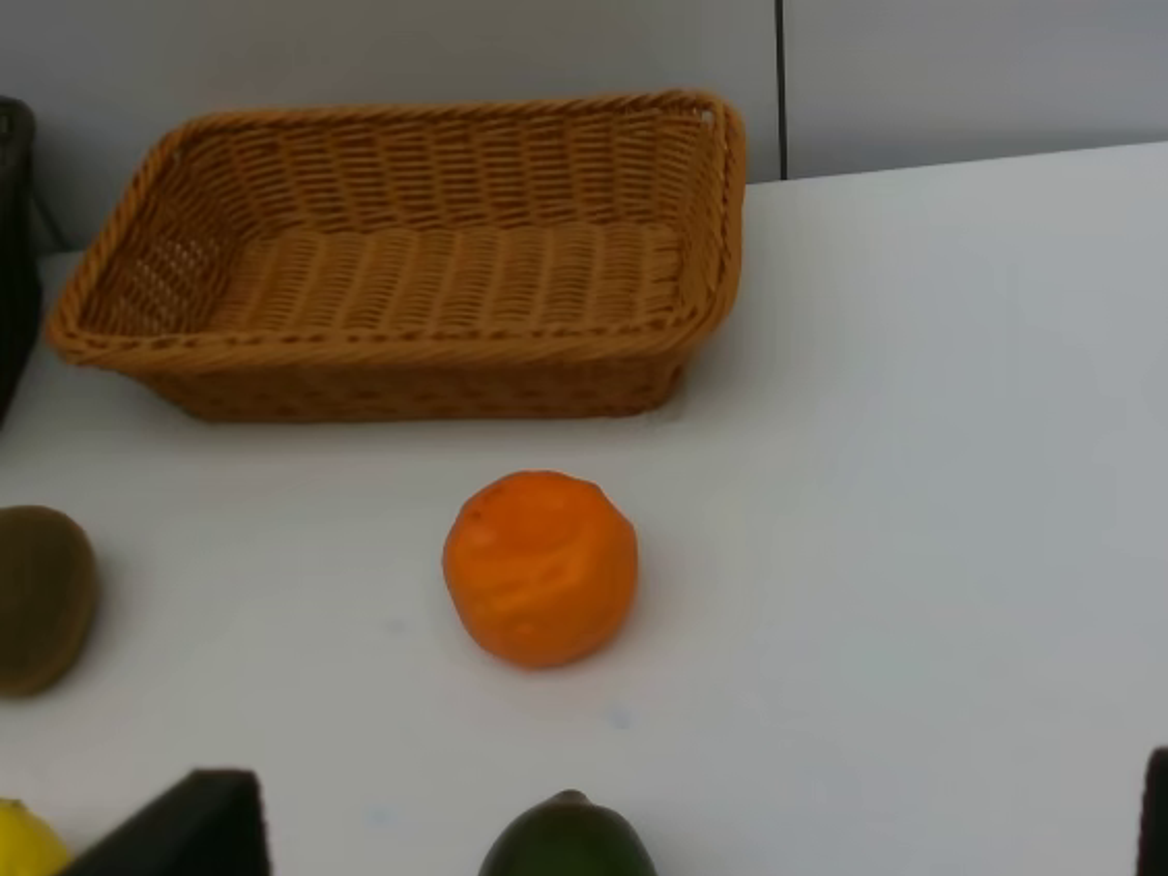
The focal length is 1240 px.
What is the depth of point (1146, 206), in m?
0.63
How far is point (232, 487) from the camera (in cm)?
54.8
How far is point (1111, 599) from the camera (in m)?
0.46
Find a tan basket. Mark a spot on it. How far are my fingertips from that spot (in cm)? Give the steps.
Where the fingertips would meet: pixel (707, 825), depth ≈ 12.0 cm
Tan basket: pixel (394, 384), depth ≈ 53.4 cm
Forward = object depth - fingertip depth = 53.4 - 12.0 = 41.4 cm
Right of the fingertips ≈ -11.8 cm
Down from the fingertips ≈ -8.3 cm
Total distance = √(forward² + right² + down²) = √(41.4² + (-11.8)² + (-8.3)²) = 43.8 cm
